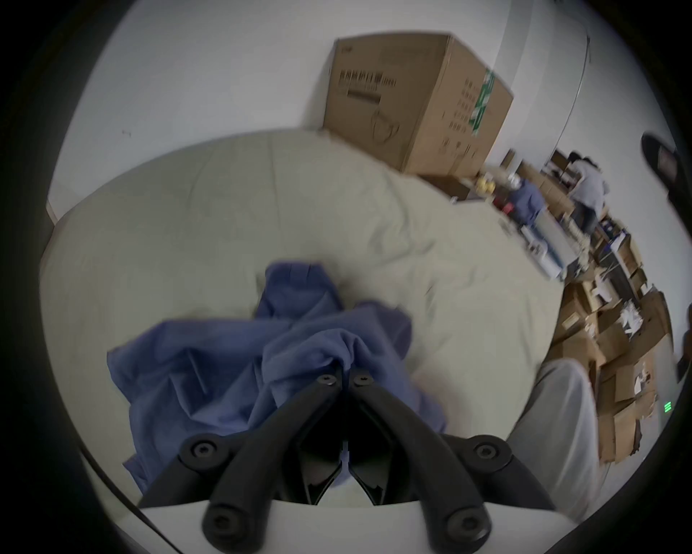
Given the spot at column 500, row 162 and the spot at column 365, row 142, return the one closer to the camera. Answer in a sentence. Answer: Between the spot at column 500, row 162 and the spot at column 365, row 142, the one that comes first in depth is the spot at column 365, row 142.
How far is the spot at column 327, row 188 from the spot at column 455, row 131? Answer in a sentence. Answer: The spot at column 327, row 188 and the spot at column 455, row 131 sit about 0.501 meters from each other.
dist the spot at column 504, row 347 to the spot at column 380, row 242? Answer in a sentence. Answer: Between the spot at column 504, row 347 and the spot at column 380, row 242, the distance is 0.280 meters.
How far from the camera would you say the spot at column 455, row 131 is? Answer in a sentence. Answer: The distance between the camera and the spot at column 455, row 131 comes out to 0.502 meters.
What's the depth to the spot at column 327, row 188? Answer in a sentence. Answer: From the lens, the spot at column 327, row 188 is about 0.430 meters away.
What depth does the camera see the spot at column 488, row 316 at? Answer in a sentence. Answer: The camera sees the spot at column 488, row 316 at a depth of 0.292 meters.
